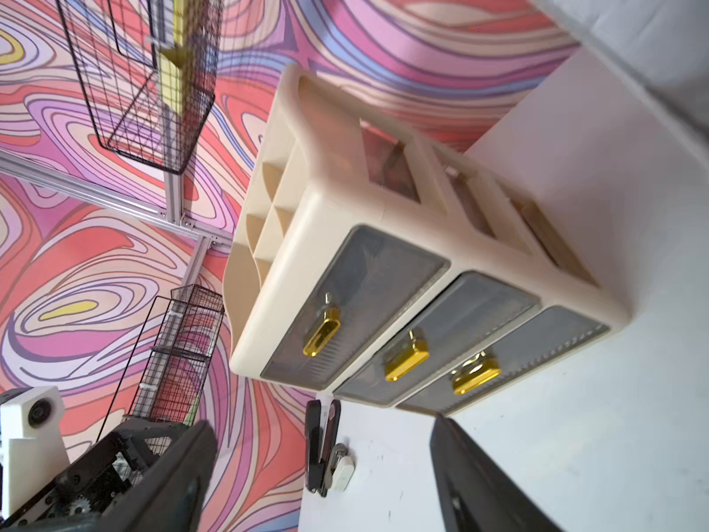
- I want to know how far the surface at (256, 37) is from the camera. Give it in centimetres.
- I'd estimate 40.0 centimetres.
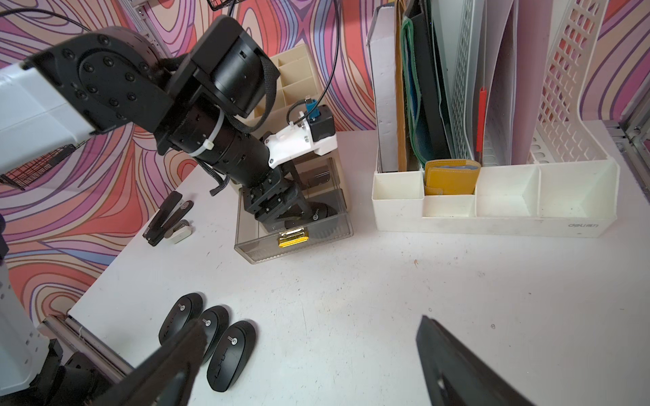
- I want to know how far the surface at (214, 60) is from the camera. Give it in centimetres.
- I'd estimate 21.4 centimetres.
